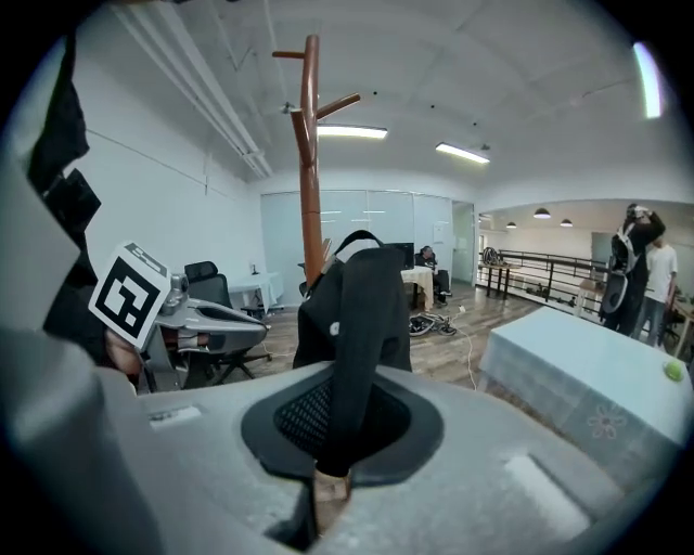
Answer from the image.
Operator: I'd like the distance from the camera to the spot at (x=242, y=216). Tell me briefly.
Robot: The camera is separated from the spot at (x=242, y=216) by 8.5 ft.
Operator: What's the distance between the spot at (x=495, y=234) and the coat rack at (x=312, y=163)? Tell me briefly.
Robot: As the crow flies, the spot at (x=495, y=234) to the coat rack at (x=312, y=163) is 16.8 ft.
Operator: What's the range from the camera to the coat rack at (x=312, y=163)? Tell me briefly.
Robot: The estimated depth of the coat rack at (x=312, y=163) from the camera is 0.7 ft.
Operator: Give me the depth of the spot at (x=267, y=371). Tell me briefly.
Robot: In this image, the depth of the spot at (x=267, y=371) is roughly 4.9 ft.
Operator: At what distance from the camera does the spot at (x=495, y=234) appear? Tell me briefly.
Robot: The distance from the camera to the spot at (x=495, y=234) is 11.1 ft.
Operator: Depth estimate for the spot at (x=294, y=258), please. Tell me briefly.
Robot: The spot at (x=294, y=258) is at a depth of 10.5 ft.
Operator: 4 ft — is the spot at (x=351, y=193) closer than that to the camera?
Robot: No
